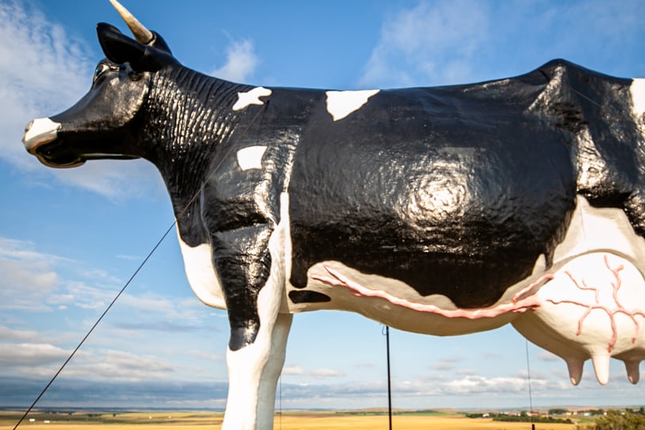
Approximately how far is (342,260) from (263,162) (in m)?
1.32

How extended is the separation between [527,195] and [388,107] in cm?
177

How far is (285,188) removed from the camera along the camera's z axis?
6.51 metres

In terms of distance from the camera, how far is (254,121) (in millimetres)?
6973

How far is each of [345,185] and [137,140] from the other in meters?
2.70

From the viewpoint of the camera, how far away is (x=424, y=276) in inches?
248

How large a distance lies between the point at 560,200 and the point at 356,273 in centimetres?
224

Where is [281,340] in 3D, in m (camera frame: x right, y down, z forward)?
(-0.48, 1.46, 7.32)

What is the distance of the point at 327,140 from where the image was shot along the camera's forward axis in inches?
260

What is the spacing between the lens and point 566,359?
7164mm

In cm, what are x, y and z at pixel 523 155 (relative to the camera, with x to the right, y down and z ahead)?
(209, -62, 639)

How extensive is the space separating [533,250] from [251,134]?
3.23m

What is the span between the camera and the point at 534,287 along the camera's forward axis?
650 cm

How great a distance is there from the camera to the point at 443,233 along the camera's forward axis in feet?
20.3

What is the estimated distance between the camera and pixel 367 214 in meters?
6.28

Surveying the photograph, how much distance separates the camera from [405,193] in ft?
20.5

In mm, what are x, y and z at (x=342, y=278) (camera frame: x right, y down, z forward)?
(215, 651, 6475)

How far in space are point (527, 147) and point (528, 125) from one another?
325mm
